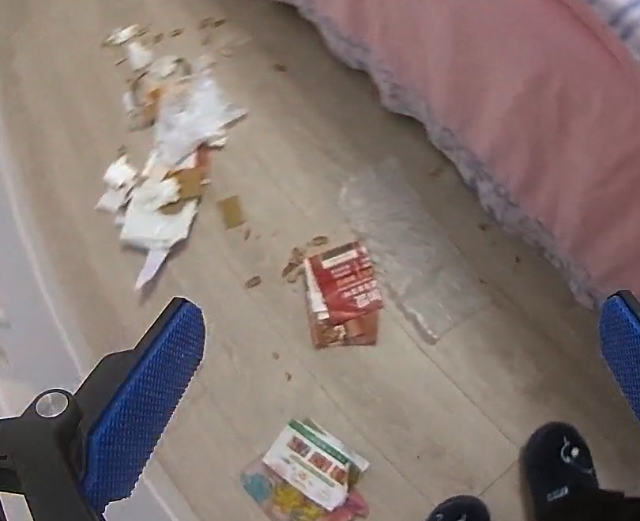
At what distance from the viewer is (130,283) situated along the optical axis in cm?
90.6

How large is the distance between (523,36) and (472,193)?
41.1cm

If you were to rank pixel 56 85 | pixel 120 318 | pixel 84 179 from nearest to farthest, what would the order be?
1. pixel 120 318
2. pixel 84 179
3. pixel 56 85

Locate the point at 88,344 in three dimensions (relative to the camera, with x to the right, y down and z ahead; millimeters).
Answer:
(-461, 182, 882)

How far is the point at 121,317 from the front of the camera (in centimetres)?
88.9

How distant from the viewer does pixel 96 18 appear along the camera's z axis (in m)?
1.160

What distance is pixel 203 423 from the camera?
81.1 cm

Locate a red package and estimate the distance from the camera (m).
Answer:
(344, 295), 0.834 m

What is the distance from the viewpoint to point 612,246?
58.2 centimetres

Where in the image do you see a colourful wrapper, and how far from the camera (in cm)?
(299,513), 72.9 cm

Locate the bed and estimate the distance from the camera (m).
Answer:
[484,6], 0.482 m

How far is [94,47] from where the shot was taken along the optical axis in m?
1.123

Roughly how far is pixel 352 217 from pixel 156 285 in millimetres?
395

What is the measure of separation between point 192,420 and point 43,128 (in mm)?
795

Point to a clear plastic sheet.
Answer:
(405,251)

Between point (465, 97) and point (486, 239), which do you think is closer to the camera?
point (465, 97)

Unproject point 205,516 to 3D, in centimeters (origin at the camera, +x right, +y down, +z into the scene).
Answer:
(-21.6, 45.8, 76.1)

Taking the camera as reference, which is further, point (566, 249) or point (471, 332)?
point (471, 332)

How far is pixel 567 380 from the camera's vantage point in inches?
28.93

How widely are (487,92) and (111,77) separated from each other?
0.919 metres

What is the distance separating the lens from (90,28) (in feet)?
3.770
